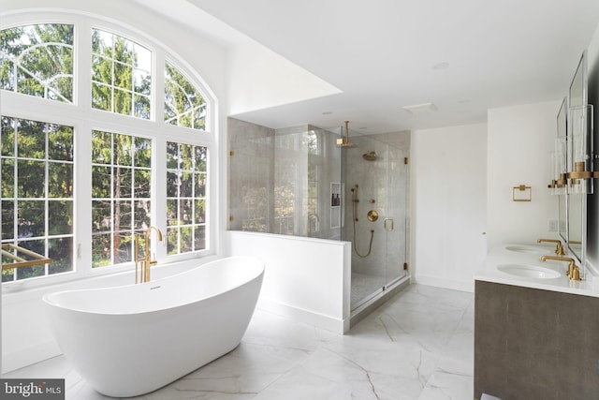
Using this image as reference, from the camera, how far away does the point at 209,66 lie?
4.13 metres

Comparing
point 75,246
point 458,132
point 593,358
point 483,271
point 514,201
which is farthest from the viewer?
point 458,132

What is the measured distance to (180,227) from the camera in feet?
12.9

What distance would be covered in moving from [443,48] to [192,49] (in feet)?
9.26

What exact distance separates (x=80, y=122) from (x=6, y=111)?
523 mm

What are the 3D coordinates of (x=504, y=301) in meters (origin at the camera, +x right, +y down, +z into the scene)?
(1.31, 0.65, 2.18)

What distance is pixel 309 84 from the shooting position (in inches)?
136

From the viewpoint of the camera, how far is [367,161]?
453 centimetres

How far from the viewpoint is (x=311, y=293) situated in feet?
11.7

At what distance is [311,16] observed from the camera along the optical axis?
6.61ft

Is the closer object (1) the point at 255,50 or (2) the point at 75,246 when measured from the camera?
(2) the point at 75,246

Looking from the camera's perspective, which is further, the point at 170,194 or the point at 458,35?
the point at 170,194

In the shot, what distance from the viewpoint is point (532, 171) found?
3498mm

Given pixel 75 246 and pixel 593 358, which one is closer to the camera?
pixel 593 358

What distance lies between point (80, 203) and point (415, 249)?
4.22 m

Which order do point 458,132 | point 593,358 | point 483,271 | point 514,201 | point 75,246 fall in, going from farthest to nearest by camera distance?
point 458,132
point 514,201
point 75,246
point 483,271
point 593,358

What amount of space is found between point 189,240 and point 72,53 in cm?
216

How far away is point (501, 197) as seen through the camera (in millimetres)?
3648

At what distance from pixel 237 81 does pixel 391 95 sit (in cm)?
191

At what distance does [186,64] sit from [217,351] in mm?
3070

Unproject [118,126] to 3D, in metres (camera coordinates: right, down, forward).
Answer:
(-1.75, -0.71, 3.30)

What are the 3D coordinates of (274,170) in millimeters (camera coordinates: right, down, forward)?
(-305, -369, 4199)

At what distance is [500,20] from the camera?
200 centimetres
